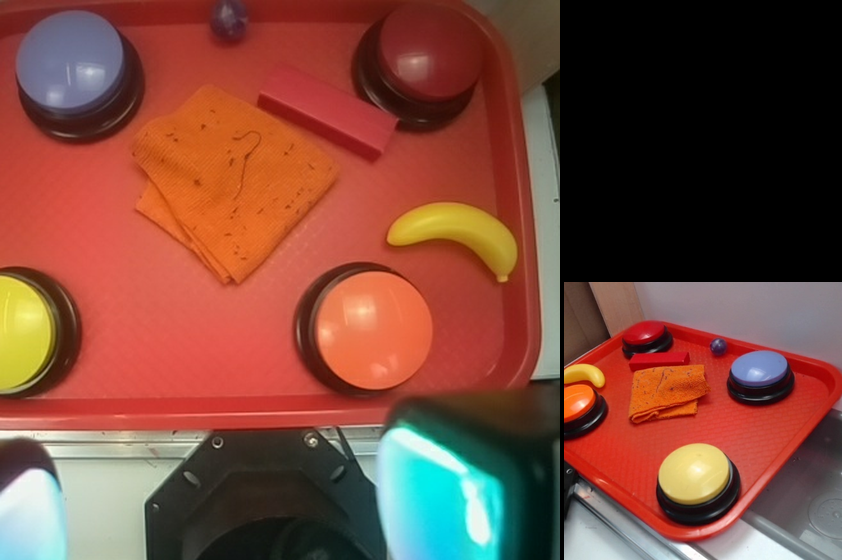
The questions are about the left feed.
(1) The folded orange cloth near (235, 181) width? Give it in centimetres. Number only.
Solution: 11
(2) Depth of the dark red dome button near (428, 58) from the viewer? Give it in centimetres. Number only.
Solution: 26
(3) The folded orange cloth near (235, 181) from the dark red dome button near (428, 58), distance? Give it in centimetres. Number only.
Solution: 15
